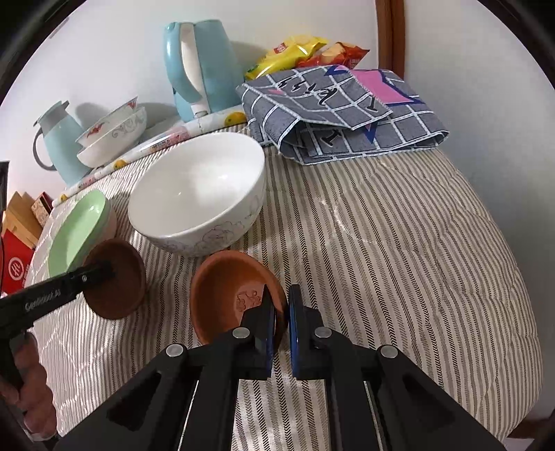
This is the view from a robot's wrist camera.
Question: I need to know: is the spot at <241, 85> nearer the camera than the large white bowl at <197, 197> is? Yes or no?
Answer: no

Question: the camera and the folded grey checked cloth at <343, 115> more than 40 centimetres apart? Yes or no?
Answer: no

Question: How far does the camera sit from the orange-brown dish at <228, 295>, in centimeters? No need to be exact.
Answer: around 13 centimetres

